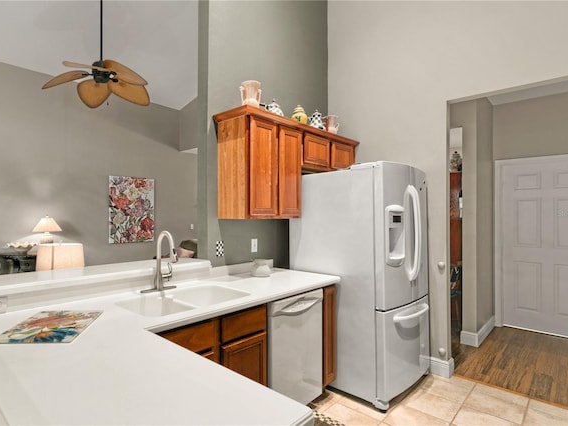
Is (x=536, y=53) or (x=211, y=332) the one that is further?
(x=536, y=53)

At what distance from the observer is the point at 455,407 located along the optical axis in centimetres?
243

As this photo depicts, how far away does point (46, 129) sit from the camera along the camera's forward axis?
4.91 metres

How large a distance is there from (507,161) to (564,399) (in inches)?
103

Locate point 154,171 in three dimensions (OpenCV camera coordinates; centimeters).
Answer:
(-237, -76, 621)

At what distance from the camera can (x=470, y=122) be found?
12.2 feet

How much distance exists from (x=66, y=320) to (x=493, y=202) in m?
4.48

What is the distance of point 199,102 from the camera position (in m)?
2.65

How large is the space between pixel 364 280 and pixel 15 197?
15.6 ft

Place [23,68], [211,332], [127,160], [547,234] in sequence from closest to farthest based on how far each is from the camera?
[211,332] → [547,234] → [23,68] → [127,160]

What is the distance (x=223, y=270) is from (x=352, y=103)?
2155mm

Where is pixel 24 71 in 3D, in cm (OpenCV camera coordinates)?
(-368, -201, 477)

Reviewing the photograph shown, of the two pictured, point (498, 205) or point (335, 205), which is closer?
point (335, 205)

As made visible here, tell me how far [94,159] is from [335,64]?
400cm

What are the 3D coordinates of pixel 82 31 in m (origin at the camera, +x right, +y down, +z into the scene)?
(-2.66, -2.40, 4.47)

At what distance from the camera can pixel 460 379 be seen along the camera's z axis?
2.86m

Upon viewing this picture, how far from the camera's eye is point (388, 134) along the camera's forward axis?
3274 mm

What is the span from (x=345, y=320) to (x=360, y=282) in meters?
0.32

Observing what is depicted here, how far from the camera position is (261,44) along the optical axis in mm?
3067

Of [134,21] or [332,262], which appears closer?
[332,262]

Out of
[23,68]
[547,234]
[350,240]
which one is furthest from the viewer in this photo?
[23,68]

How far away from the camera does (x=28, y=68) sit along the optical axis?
4783 mm

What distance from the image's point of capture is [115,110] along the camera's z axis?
18.7ft
